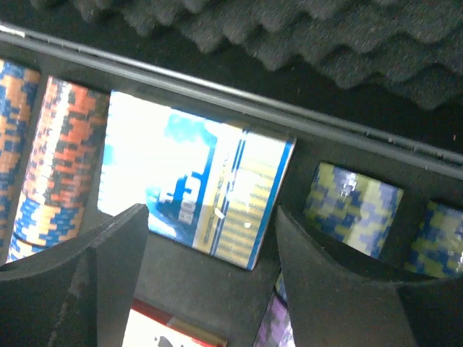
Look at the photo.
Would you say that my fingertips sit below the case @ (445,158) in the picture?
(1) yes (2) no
1
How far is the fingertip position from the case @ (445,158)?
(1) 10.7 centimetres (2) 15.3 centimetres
1
